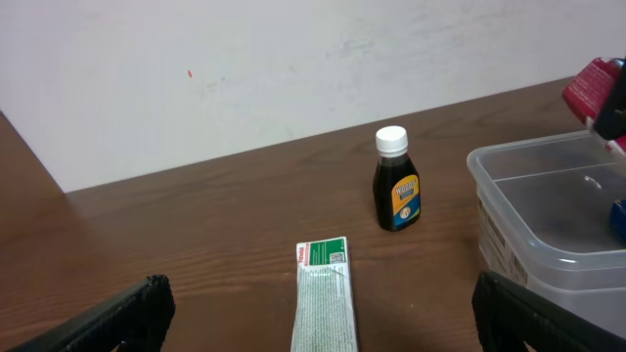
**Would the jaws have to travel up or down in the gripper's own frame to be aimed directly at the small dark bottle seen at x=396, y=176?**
Down.

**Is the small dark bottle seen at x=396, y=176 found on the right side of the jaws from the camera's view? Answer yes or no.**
Yes.

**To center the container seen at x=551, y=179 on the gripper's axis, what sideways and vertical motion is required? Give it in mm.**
Right by 209mm and down by 52mm.

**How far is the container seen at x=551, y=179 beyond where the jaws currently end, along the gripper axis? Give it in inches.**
7.0in.

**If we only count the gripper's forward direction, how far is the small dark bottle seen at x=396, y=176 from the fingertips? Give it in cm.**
21.2cm.

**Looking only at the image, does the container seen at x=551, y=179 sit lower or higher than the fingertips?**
Higher.

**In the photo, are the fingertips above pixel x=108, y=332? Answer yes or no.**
Yes.

